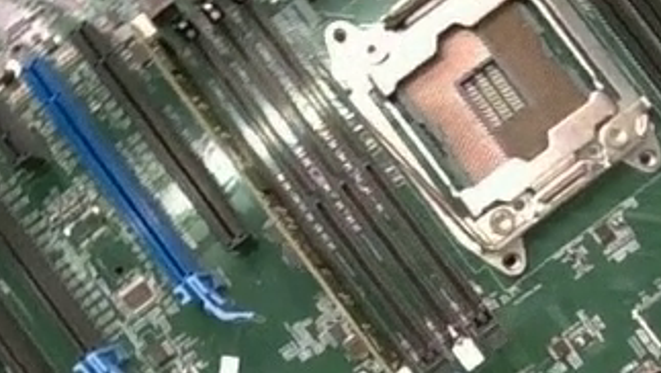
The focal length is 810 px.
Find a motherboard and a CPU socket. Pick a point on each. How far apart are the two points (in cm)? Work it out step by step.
Motherboard: at (326, 199), depth ~ 26.4 cm
CPU socket: at (483, 83), depth ~ 26.5 cm
Gap in the image plane ~ 6.4 cm
Depth gap = 26.5 - 26.4 = 0.1 cm
Straight-line distance = sqrt(gap in the image plane**2 + depth gap**2) = sqrt(6.4**2 + 0.1**2) = 6.4 cm
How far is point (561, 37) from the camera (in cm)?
26.4
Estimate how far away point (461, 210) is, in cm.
26.4
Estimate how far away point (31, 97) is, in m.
0.270
